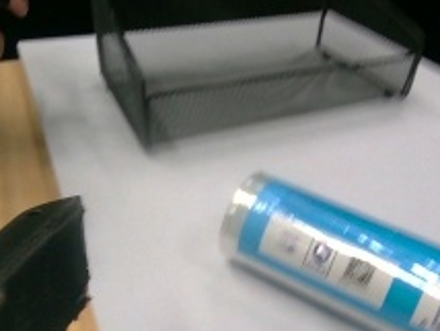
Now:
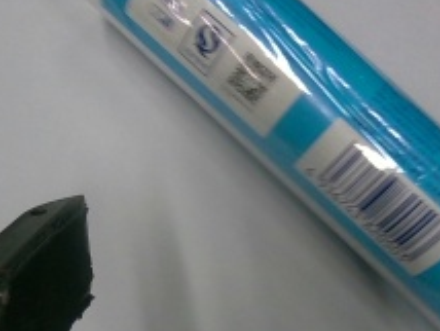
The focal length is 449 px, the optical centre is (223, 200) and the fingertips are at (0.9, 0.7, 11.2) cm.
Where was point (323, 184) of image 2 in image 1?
out of view
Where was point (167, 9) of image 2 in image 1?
[290, 241]
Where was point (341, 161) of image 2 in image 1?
out of view
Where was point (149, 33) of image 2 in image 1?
[276, 260]
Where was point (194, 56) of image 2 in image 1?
[315, 266]
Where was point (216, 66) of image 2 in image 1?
[333, 267]
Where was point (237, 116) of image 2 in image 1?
[354, 298]
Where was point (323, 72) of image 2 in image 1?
[406, 257]
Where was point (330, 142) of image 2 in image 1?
[428, 302]
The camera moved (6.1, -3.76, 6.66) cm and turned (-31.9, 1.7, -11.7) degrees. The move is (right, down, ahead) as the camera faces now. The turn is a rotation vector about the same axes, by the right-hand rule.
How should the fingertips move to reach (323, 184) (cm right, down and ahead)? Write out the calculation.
Match in image 1: out of view, so can't triangulate
Depth by eye ≈ 16.9 cm
Right of the camera = (x - centre x) · depth / focal length = (323 - 223) · 16.9 / 449 = 3.8 cm
Down from the camera = (y - centre y) · depth / focal length = (184 - 200) · 16.9 / 449 = -0.6 cm
From the fingertips = (right, down, depth) - fingertips = (3.8, -0.6, 16.9) - (0.9, 0.7, 11.2) = (2.9, -1.3, 5.7) cm
Between the fingers? no
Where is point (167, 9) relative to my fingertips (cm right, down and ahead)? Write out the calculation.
Match in image 1: (290, 241)
Lens distortion: small
With the camera's turn undone = (290, 241) rotated by (31.9, -1.7, 11.7) degrees = (300, -10)
Parallax in x = 300 - 167 = 133 px
Pixels from centre = 300 - 223 = 77 px
Depth = (focal length · move right - pixels from centre · move ahead) / parallax = (449 · 6.1 - 77 · 6.66) / 133 = (2738.9 - 512.82) / 133 = 2226.08 / 133 = 16.7 cm
Right of the camera = (x - centre x) · depth / focal length = (167 - 223) · 16.7 / 449 = -2.1 cm
Down from the camera = (y - centre y) · depth / focal length = (9 - 200) · 16.7 / 449 = -7.1 cm
From the fingertips = (right, down, depth) - fingertips = (-2.1, -7.1, 16.7) - (0.9, 0.7, 11.2) = (-3.0, -7.8, 5.5) cm
Between the fingers? no
